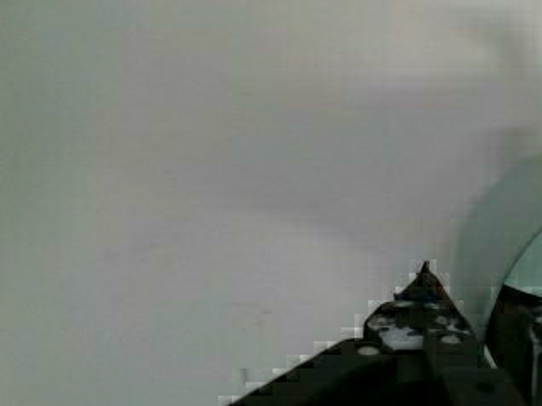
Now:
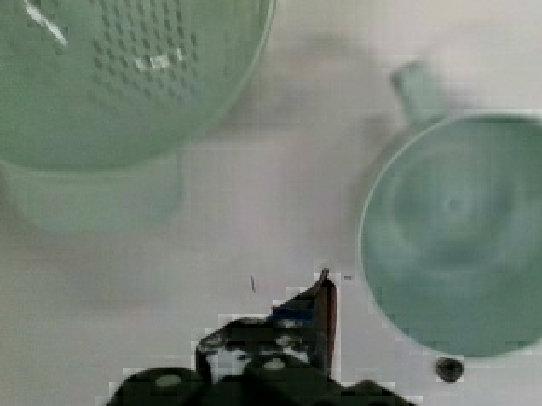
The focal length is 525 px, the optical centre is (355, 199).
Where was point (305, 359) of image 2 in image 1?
on the gripper
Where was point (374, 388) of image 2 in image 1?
on the gripper
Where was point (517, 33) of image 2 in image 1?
out of view
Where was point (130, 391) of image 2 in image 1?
on the gripper
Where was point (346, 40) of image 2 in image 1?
out of view
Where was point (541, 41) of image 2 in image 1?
out of view
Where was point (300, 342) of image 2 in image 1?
on the gripper
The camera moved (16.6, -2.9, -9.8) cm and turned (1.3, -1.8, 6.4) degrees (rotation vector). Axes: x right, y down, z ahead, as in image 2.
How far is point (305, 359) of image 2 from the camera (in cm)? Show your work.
Same point in image 1: it moves with the camera, so can't triangulate
Depth ≈ 10.9 cm
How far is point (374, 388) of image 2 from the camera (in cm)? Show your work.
Same point in image 1: it moves with the camera, so can't triangulate
Depth ≈ 8.7 cm
